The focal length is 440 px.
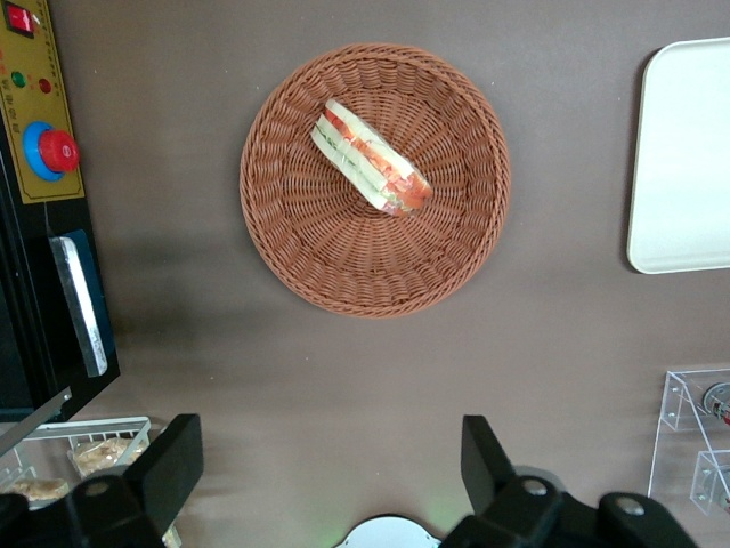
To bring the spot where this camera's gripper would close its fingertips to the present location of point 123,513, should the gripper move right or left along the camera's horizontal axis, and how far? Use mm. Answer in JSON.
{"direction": "left", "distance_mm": 40}

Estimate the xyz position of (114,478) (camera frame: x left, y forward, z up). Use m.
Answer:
(0.063, 0.109, -0.049)

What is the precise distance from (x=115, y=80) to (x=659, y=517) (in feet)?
1.964

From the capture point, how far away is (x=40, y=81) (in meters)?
0.445

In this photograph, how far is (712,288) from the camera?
1.893ft

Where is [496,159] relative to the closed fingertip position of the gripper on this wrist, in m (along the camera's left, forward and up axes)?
(-0.149, 0.306, 0.181)

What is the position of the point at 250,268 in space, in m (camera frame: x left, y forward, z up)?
(0.150, 0.563, 0.014)

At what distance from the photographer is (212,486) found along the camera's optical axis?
664mm

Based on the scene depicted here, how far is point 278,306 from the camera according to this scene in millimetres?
579

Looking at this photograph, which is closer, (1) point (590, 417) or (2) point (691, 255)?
(2) point (691, 255)

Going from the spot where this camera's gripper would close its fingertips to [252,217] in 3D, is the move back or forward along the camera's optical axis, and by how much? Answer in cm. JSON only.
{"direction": "forward", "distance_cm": 32.8}

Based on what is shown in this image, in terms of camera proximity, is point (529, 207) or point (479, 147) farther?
point (529, 207)

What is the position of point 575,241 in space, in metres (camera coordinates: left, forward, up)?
(-0.262, 0.557, 0.049)

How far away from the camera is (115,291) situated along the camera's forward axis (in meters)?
0.570

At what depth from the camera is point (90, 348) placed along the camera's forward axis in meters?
0.467

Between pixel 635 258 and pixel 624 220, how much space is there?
0.173 feet

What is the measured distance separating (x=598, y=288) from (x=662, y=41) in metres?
0.290

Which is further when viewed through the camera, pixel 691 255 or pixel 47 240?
pixel 691 255

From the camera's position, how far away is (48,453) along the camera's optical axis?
2.087 ft

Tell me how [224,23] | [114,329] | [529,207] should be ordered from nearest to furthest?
[224,23] < [529,207] < [114,329]

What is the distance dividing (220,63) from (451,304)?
1.303ft

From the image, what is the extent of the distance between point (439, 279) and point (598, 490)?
44.6 centimetres

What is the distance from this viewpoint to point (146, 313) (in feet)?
1.902

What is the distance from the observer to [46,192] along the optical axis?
0.444 m

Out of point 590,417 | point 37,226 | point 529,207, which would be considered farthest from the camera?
point 590,417

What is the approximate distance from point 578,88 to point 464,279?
0.254 m

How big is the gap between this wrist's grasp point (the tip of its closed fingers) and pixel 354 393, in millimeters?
467
